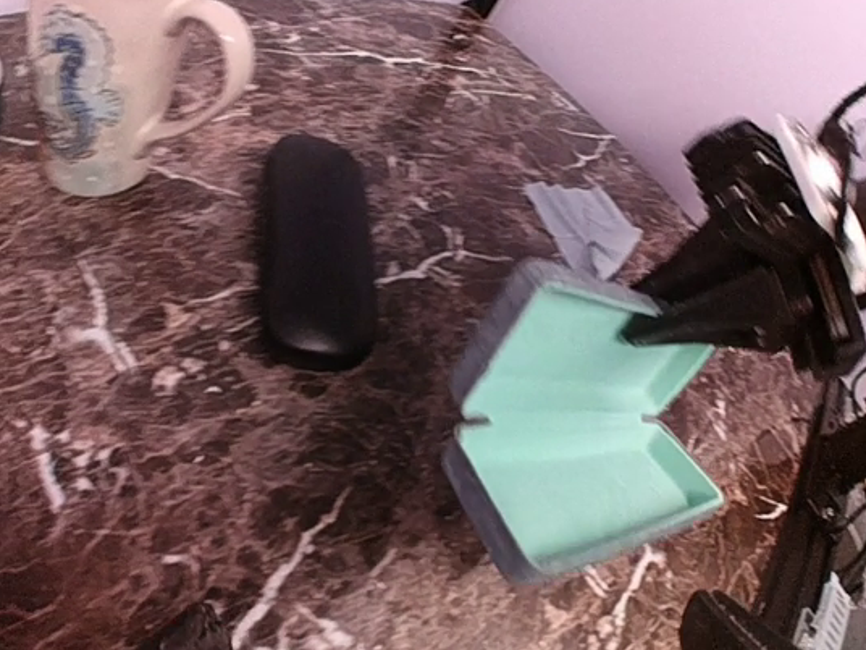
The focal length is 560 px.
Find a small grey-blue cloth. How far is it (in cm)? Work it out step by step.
Position in the image: (595, 238)
Opposite edges: (543, 183), (621, 265)
Size in the image = sqrt((621 - 543)^2 + (265 - 183)^2) = 113 px
Real size: about 10.3 cm
Depth = focal length * real size / size in the image = 560 * 10.3 / 113 = 51.0 cm
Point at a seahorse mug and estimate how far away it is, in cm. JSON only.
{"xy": [110, 12], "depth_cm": 17.3}
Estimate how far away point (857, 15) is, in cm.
44.9
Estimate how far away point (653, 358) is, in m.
0.272
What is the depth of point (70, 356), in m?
0.214
